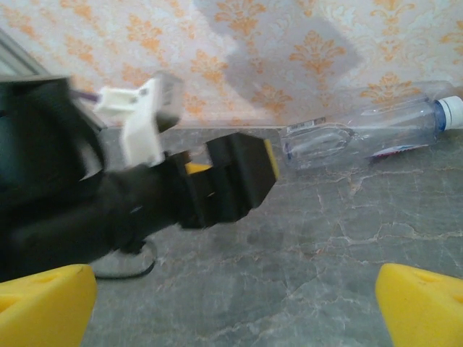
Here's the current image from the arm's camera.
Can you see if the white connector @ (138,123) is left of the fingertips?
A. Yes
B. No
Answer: A. Yes
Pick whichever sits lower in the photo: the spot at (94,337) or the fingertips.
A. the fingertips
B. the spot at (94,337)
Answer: B. the spot at (94,337)
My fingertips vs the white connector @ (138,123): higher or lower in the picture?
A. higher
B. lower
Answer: B. lower
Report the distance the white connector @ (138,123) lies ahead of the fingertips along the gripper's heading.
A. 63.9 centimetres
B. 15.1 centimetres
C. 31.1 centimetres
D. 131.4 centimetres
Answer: B. 15.1 centimetres
